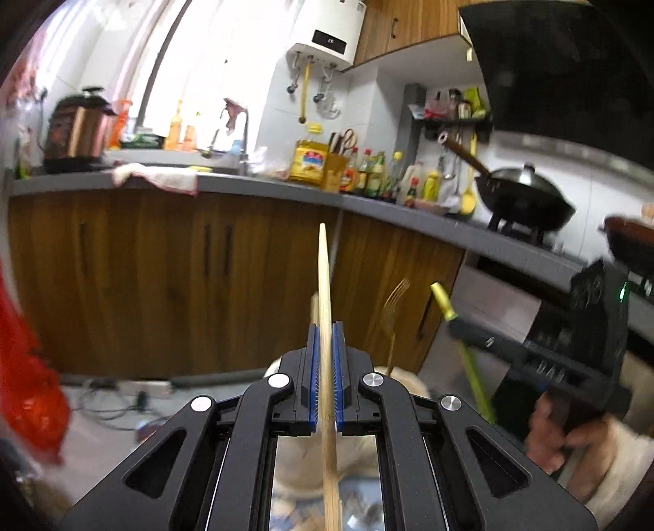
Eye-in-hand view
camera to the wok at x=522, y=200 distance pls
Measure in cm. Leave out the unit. 50.0
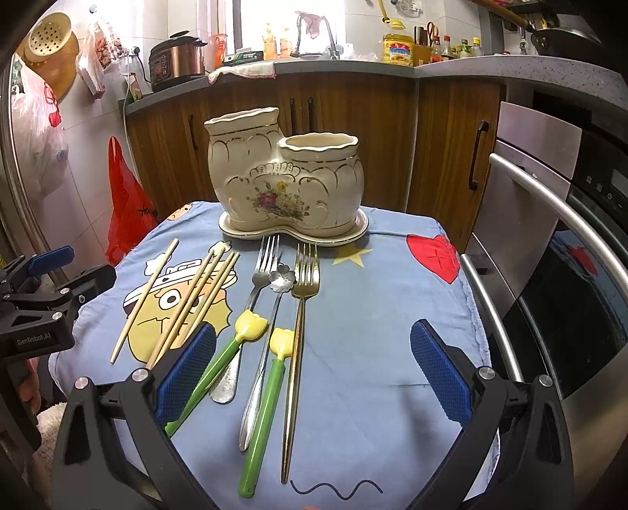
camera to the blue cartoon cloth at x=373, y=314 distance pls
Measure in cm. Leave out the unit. 20.0
